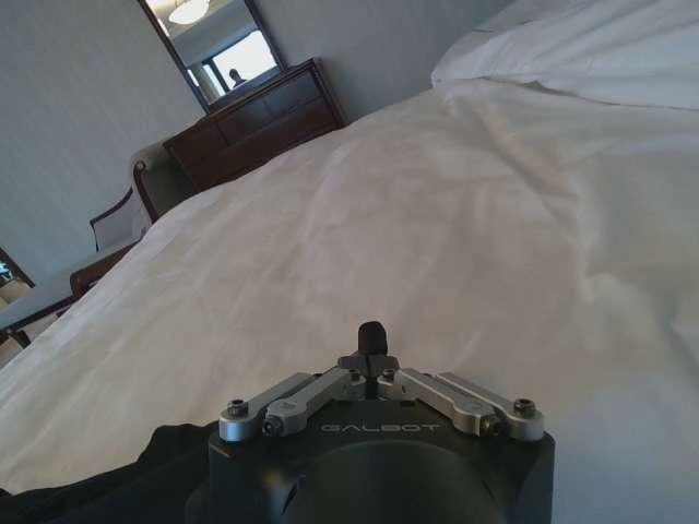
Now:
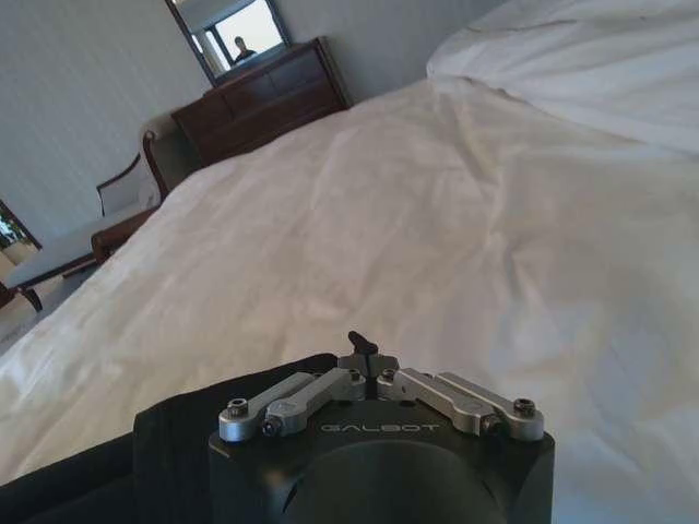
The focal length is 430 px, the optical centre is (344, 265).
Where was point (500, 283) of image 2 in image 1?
[672, 391]
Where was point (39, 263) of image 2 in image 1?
[31, 302]
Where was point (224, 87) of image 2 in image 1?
[217, 114]
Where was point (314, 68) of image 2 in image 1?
[309, 89]
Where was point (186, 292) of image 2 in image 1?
[135, 361]
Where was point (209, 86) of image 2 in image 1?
[202, 114]
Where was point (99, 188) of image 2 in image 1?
[93, 222]
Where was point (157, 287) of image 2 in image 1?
[104, 352]
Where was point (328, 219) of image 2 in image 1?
[325, 256]
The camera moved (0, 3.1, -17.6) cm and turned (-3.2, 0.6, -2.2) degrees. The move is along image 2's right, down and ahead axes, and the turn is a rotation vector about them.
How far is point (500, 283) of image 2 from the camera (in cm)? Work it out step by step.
In image 1: (672, 391)
Lens distortion: small
With the camera's turn undone = (672, 391) rotated by (3.2, -0.6, 2.2) degrees = (656, 376)
Disparity in x = 656 - 500 = 156 px
Pixels from centre = 656 - 344 = 312 px
Depth = (focal length × move right - pixels from centre × move ahead) / disparity = (430 × 0 - 312 × (-17.6)) / 156 = (0 - (-5491.2)) / 156 = 5491.2 / 156 = 35.2 cm
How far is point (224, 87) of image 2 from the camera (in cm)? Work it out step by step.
In image 1: (217, 114)
Lens distortion: small
With the camera's turn undone = (217, 114) rotated by (3.2, -0.6, 2.2) degrees = (216, 81)
Disparity in x = 216 - 224 = -8 px, too small to triangulate
Estimated depth ≈ 290.4 cm
